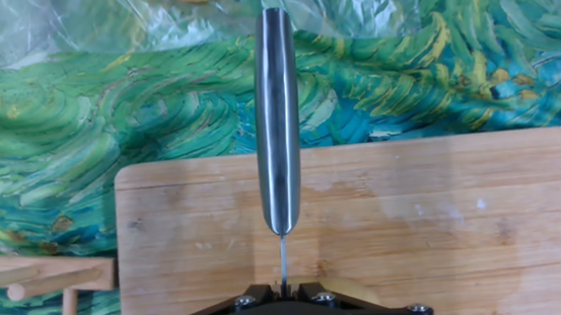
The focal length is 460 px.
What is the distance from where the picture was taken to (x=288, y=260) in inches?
9.30

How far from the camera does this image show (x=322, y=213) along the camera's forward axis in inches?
9.48

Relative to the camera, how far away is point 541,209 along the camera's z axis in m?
0.234

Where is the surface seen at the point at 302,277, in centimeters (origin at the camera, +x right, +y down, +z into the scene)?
(1.7, 8.6, 23.3)

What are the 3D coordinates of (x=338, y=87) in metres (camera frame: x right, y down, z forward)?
(0.046, -0.052, 0.261)

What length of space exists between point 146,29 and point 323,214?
0.637 feet

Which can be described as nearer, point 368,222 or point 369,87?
point 368,222

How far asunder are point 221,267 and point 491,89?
24.7cm

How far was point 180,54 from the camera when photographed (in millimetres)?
275

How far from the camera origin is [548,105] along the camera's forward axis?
258 mm

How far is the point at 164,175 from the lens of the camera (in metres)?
0.252

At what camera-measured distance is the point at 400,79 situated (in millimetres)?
261

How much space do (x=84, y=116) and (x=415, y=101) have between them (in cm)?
24.9

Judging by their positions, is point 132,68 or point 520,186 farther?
point 132,68

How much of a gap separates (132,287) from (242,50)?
0.622 feet

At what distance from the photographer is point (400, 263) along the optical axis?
0.763 ft

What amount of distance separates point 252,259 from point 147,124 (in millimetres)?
128

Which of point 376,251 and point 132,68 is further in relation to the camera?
point 132,68

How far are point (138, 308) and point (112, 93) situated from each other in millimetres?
158

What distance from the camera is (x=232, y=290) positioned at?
0.235 metres

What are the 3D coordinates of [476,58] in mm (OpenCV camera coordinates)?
(156, -79, 268)
